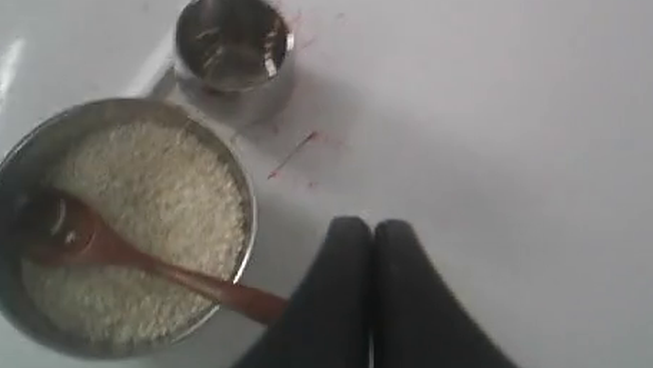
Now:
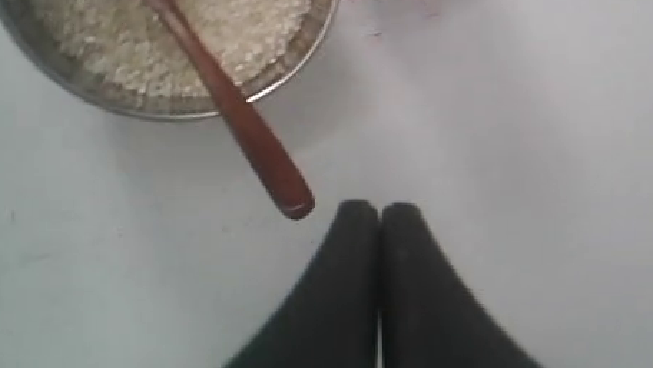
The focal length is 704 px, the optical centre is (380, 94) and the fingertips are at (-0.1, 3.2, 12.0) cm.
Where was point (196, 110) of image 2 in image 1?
[204, 314]
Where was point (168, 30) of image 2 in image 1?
[157, 277]
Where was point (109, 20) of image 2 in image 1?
[112, 298]
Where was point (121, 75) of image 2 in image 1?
[143, 330]
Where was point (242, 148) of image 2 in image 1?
[244, 313]
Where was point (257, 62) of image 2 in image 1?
[229, 256]
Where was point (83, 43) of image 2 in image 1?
[105, 326]
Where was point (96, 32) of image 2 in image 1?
[109, 312]
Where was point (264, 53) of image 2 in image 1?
[230, 247]
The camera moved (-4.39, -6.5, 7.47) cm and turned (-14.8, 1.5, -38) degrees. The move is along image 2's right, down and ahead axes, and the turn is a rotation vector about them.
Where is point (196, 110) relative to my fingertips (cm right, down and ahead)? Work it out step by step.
In image 1: (204, 314)
Lens distortion: small
Without the rotation = (204, 314) rotated by (14.8, -1.5, 38) degrees = (150, -17)
Shift in y = -17 - 110 = -127 px
Pixels from centre = -17 - 94 = -111 px
Depth = (focal length · move down - pixels from centre · move ahead) / shift = (704 · (-6.5) - (-111) · 7.47) / (-127) = (-4576 - (-829.17)) / (-127) = -3746.83 / (-127) = 29.5 cm
Right of the camera = (x - centre x) · depth / focal length = (196 - 380) · 29.5 / 704 = -7.7 cm
Down from the camera = (y - centre y) · depth / focal length = (110 - 94) · 29.5 / 704 = 0.7 cm
Offset = (right, down, depth) - fingertips = (-7.7, 0.7, 29.5) - (-0.1, 3.2, 12.0) = (-7.6, -2.5, 17.5) cm
Is that point where the fingertips would close? no
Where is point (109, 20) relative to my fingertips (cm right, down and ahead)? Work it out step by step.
In image 1: (112, 298)
Lens distortion: small
Without the rotation = (112, 298) rotated by (14.8, -1.5, 38) degrees = (83, -88)
Shift in y = -88 - 20 = -108 px
Pixels from centre = -88 - 94 = -182 px
Depth = (focal length · move down - pixels from centre · move ahead) / shift = (704 · (-6.5) - (-182) · 7.47) / (-108) = (-4576 - (-1359.54)) / (-108) = -3216.46 / (-108) = 29.8 cm
Right of the camera = (x - centre x) · depth / focal length = (109 - 380) · 29.8 / 704 = -11.5 cm
Down from the camera = (y - centre y) · depth / focal length = (20 - 94) · 29.8 / 704 = -3.1 cm
Offset = (right, down, depth) - fingertips = (-11.5, -3.1, 29.8) - (-0.1, 3.2, 12.0) = (-11.4, -6.3, 17.8) cm
Is that point where the fingertips would close? no
